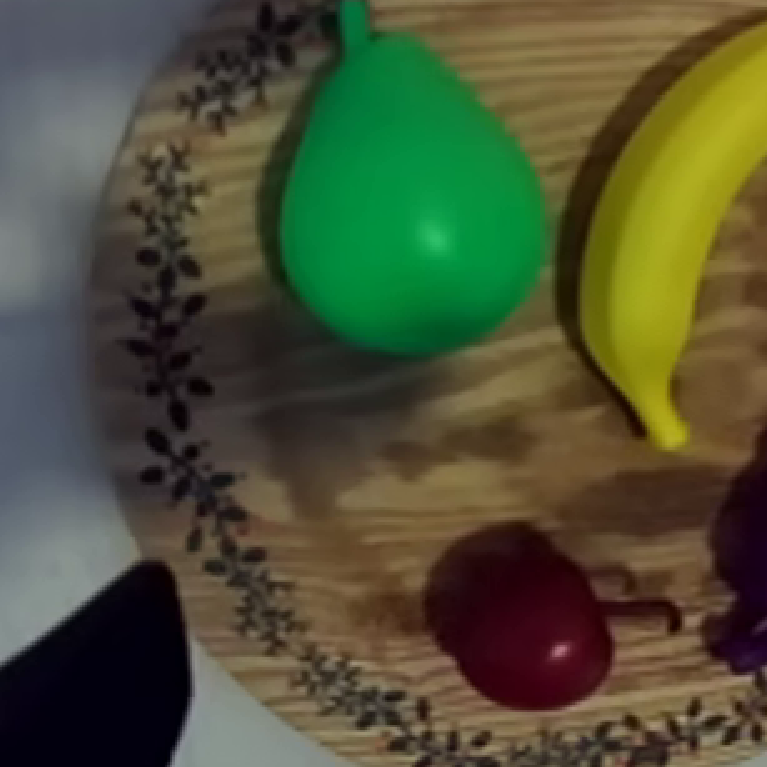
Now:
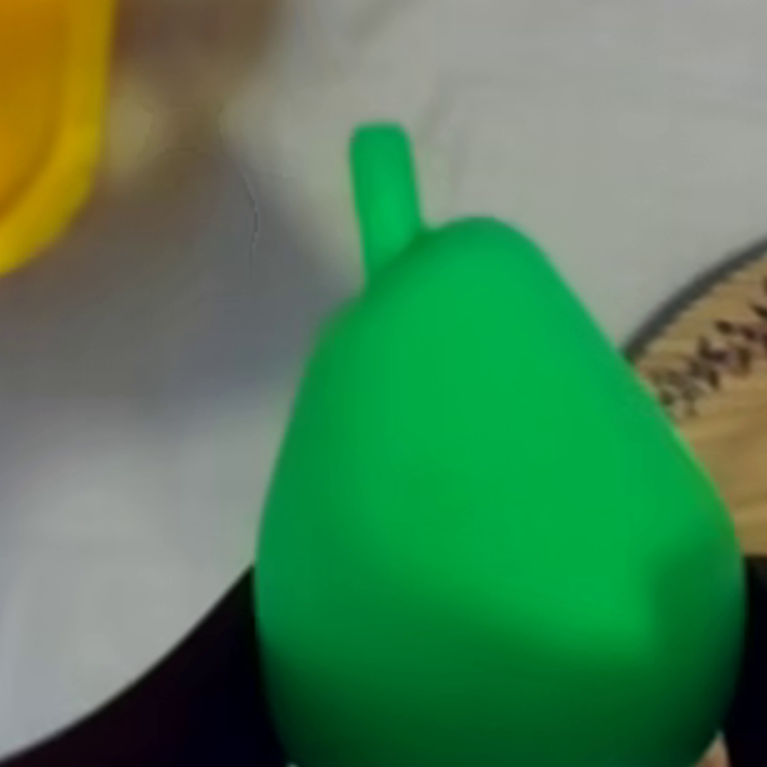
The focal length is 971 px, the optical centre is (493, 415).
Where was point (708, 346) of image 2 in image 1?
[273, 14]
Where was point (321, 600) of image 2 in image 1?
moved
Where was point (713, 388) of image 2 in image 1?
[286, 67]
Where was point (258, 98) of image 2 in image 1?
out of view
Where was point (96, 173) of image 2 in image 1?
out of view
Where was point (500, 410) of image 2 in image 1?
moved
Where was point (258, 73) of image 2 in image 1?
out of view
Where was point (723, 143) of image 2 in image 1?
out of view
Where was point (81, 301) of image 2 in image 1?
out of view
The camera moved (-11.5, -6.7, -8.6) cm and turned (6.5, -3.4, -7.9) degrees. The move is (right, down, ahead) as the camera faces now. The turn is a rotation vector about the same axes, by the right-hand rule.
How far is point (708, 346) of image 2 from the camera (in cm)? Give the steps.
In image 1: (273, 14)
Lens distortion: too large to triangulate
Depth by eye: about 35.9 cm
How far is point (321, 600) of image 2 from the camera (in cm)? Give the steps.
In image 1: it moved, so can't triangulate
Depth by eye: about 10.9 cm
